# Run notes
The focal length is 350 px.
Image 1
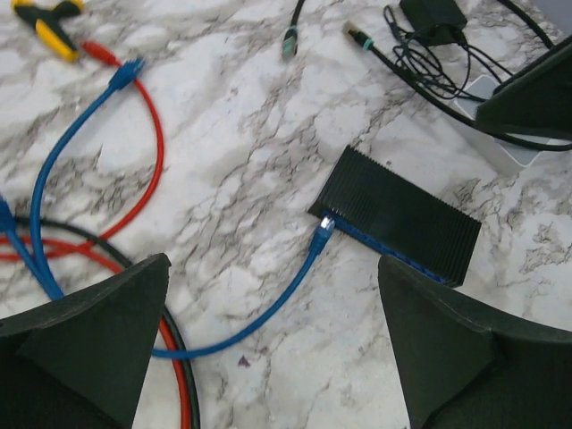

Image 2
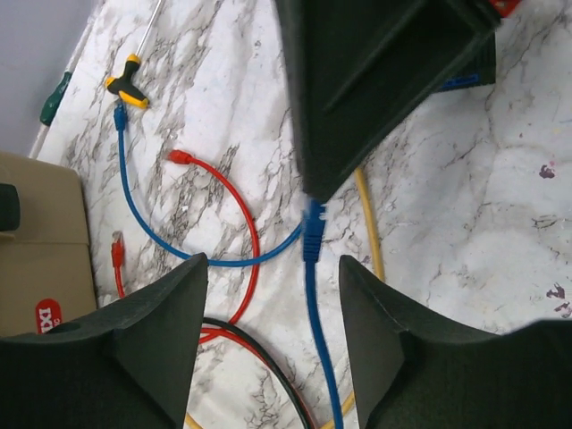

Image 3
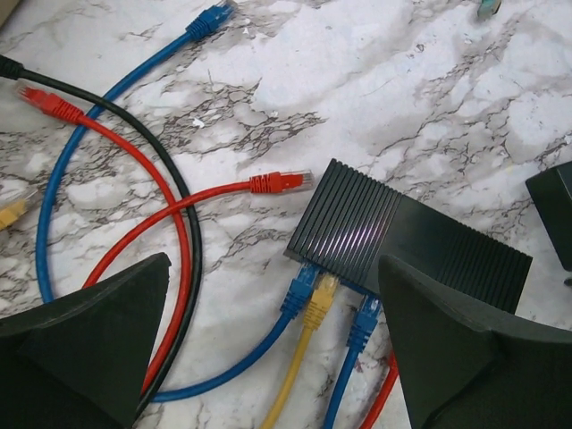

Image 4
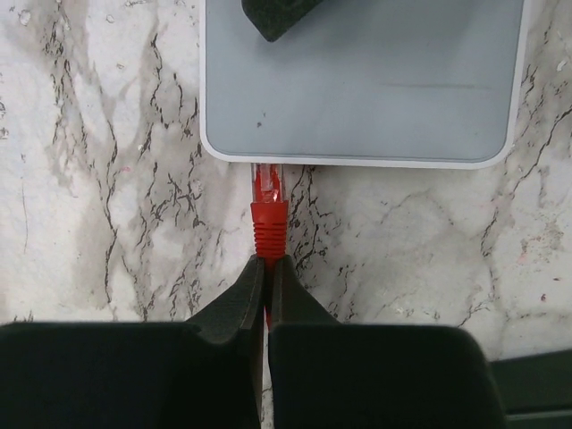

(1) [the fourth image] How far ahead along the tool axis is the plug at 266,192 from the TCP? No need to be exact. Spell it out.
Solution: Ten millimetres
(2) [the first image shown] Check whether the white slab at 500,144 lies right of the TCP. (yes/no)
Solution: Yes
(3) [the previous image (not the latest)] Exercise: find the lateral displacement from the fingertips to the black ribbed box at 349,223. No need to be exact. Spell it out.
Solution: Forty-three millimetres to the right
